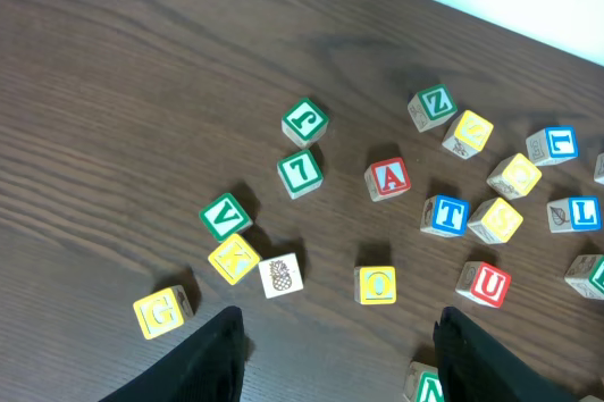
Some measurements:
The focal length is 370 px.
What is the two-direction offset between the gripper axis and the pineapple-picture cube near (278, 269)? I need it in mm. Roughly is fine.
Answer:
left: 46 mm / down: 109 mm
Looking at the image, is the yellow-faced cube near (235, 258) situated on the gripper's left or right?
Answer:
left
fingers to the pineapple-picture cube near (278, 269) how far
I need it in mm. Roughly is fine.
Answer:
206 mm
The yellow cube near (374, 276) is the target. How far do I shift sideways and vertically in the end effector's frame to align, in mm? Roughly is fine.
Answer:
right: 30 mm / down: 119 mm
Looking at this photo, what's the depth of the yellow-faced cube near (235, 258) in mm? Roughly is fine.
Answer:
292 mm
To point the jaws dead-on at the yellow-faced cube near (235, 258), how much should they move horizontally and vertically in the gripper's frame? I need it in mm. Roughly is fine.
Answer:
left: 80 mm / down: 99 mm
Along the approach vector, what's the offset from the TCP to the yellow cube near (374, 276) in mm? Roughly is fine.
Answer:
173 mm
